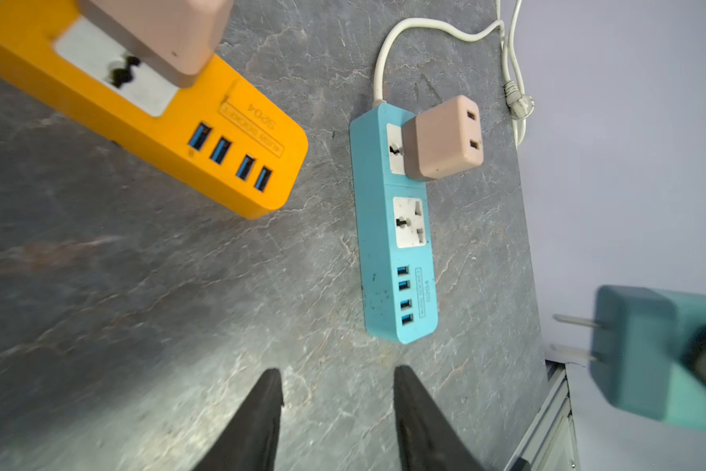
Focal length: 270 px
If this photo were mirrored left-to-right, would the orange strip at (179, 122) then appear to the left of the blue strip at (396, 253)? no
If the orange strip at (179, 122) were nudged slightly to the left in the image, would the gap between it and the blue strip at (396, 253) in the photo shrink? no
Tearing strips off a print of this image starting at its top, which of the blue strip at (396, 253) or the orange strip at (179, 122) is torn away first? the orange strip
